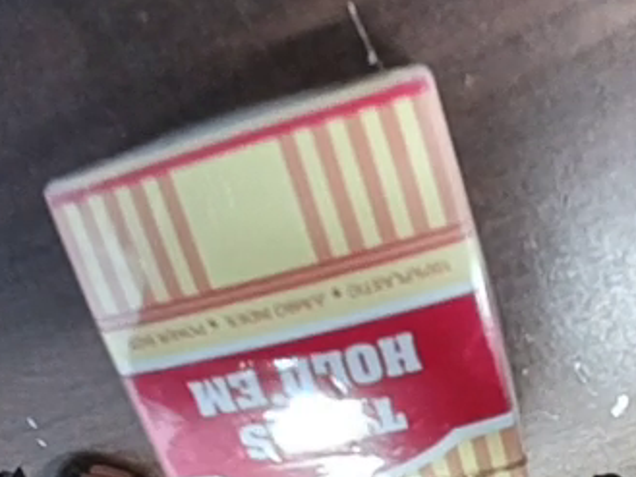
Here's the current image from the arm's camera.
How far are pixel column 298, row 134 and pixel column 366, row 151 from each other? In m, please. 0.010 metres
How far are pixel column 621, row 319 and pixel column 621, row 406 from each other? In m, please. 0.021 metres
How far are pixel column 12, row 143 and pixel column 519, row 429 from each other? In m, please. 0.112 metres
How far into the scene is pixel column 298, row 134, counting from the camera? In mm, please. Estimated at 95 millimetres.
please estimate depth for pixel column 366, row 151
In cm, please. It's about 9.4 centimetres away.
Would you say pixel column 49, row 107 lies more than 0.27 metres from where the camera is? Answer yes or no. No.
